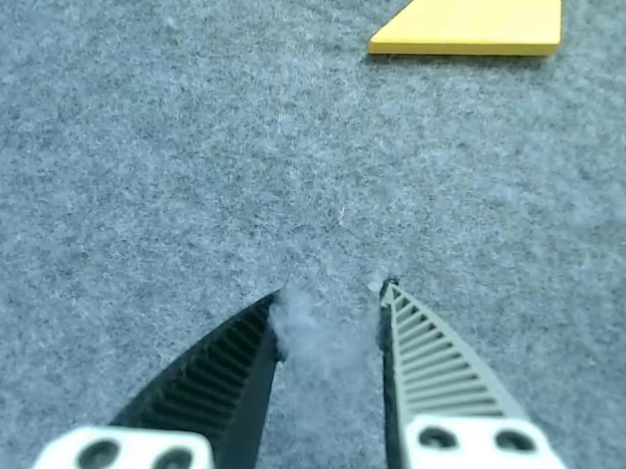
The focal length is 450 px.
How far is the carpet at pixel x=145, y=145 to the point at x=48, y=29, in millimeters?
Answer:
Estimated: 69 millimeters.
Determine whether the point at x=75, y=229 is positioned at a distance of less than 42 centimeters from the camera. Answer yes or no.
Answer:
yes
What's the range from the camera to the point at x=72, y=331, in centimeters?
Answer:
Around 17.6 centimeters.
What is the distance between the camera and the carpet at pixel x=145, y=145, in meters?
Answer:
Roughly 0.182 meters.
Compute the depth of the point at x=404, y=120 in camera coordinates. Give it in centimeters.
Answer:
Maybe 17.1 centimeters.
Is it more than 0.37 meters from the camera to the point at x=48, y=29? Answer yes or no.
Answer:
no
